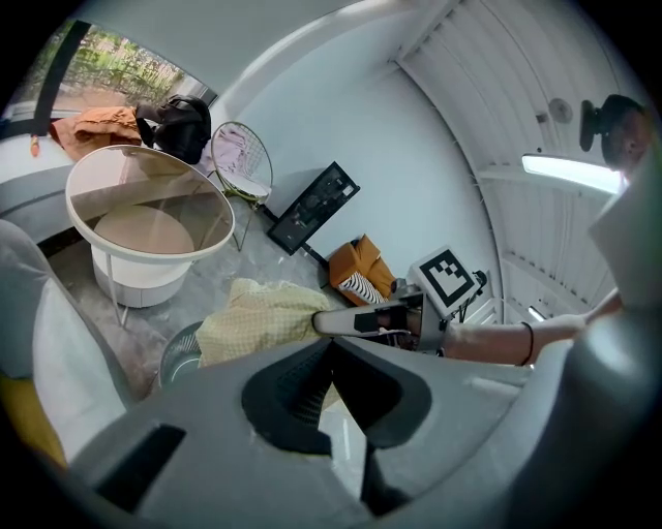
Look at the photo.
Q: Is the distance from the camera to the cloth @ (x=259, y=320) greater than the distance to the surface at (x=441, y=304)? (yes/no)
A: Yes
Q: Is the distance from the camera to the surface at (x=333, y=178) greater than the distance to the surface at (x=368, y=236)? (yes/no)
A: No
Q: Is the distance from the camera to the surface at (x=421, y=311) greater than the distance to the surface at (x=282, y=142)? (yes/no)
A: No
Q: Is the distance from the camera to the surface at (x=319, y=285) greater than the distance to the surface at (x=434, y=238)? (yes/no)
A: No
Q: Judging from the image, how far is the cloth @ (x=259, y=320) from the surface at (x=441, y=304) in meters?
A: It comes to 0.20 m.
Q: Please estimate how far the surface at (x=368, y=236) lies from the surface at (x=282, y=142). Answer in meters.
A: 1.66 m
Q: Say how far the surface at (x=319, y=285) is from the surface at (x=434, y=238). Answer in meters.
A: approx 1.96 m
